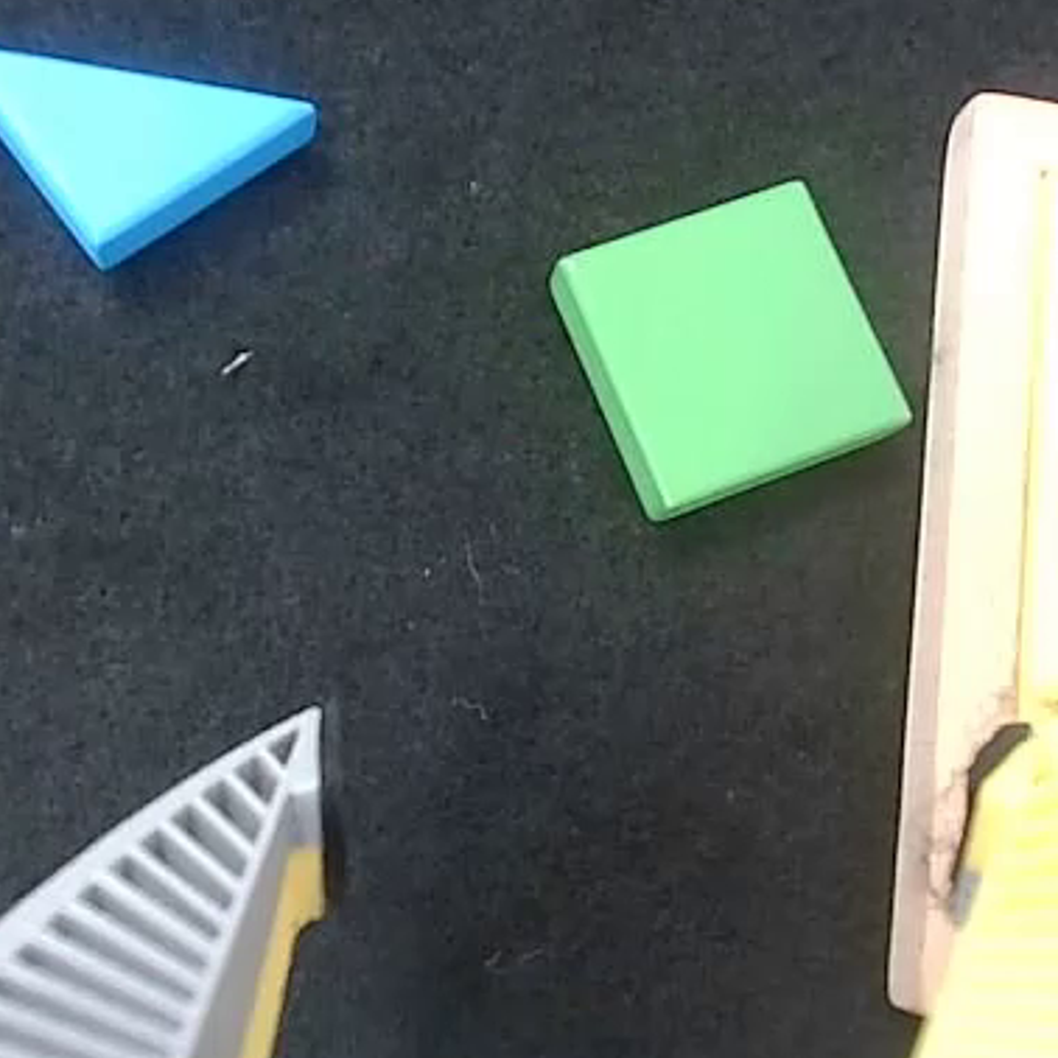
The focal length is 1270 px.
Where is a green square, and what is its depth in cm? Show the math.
Position in the image: (737, 345)
Endpoints: (594, 401), (855, 293)
Apparent size = √((855 − 594)² + (401 − 293)²) = 282 px
Actual size ≈ 3.6 cm
Depth = focal length × actual size / apparent size = 1270 × 3.6 / 282 = 16.2 cm
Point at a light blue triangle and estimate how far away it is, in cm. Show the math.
Position in the image: (130, 138)
Endpoints: (98, 266), (132, 70)
Apparent size = √((132 − 98)² + (266 − 70)²) = 199 px
Actual size ≈ 2.7 cm
Depth = focal length × actual size / apparent size = 1270 × 2.7 / 199 = 17.2 cm
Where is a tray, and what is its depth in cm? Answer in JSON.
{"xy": [969, 535], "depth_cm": 16.1}
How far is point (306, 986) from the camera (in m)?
0.148
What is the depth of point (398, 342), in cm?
16.5
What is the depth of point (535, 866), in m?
0.152
